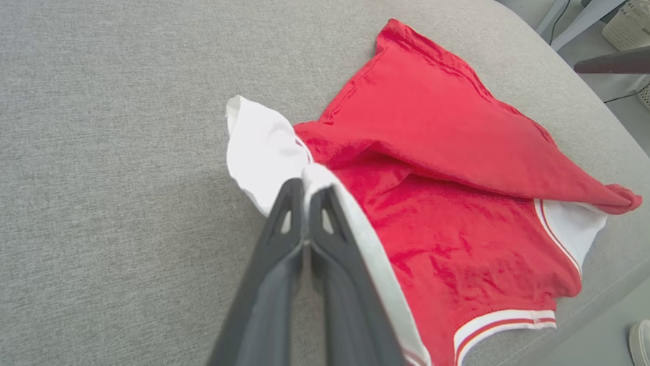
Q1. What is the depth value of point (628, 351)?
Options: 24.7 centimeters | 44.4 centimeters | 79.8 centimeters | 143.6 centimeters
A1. 79.8 centimeters

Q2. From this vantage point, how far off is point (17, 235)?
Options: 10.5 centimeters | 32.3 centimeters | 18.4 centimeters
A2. 18.4 centimeters

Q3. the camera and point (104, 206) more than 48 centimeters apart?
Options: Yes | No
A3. No

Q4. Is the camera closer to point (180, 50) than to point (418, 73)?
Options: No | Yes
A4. Yes

